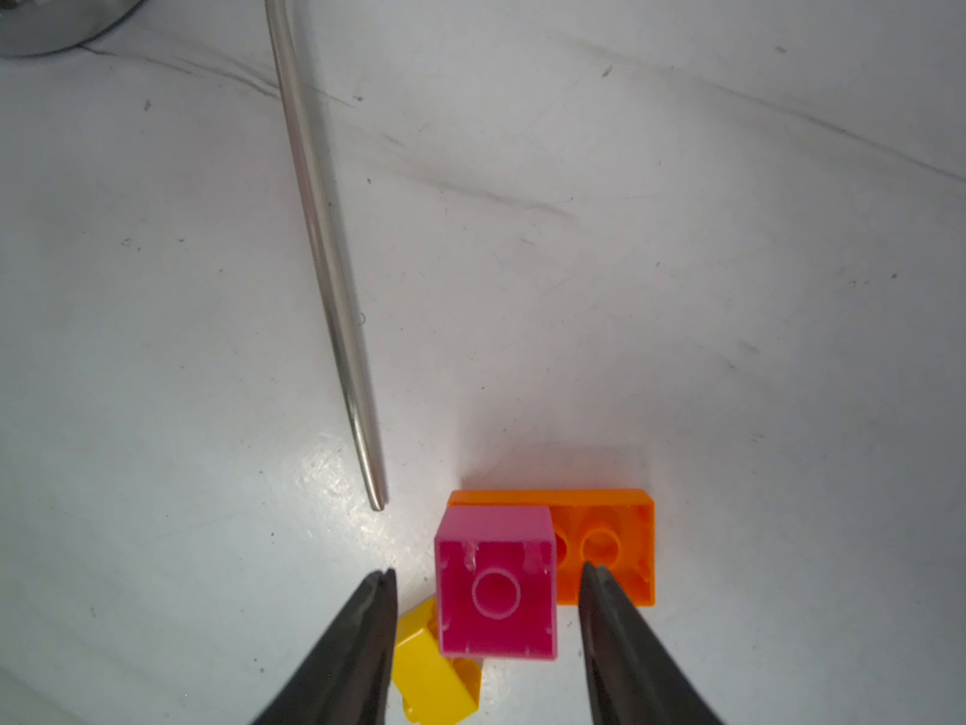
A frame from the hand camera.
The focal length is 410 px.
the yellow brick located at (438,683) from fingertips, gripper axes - left by 0.02 m; down by 0.06 m; forward by 0.01 m
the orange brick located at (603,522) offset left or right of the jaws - right by 0.04 m
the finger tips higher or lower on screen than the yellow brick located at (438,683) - higher
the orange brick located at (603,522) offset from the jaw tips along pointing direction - 0.03 m
